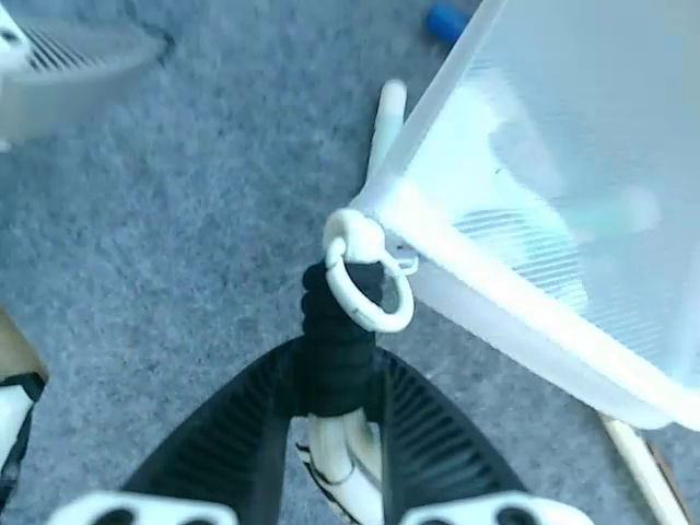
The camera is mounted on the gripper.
- Is the blue cap at (447, 21) less than 10 cm from the camera?
- No.
- Find the depth of the white pen at (383, 115). Round it.
- 22 cm.
- Depth reading at the spot at (469, 382)? Round it.
- 22 cm.
- How distant is the white pen at (383, 115) from the blue cap at (447, 21)? Round it.
- 5 cm.
